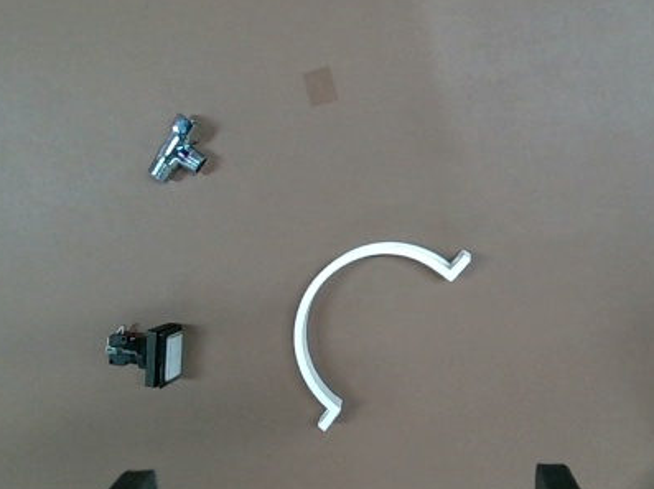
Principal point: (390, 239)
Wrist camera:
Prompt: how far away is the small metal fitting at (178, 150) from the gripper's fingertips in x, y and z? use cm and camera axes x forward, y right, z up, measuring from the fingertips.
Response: (37.6, -16.9, 13.7)

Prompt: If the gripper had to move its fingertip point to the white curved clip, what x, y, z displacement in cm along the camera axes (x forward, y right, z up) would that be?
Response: (37.7, 5.7, 3.7)

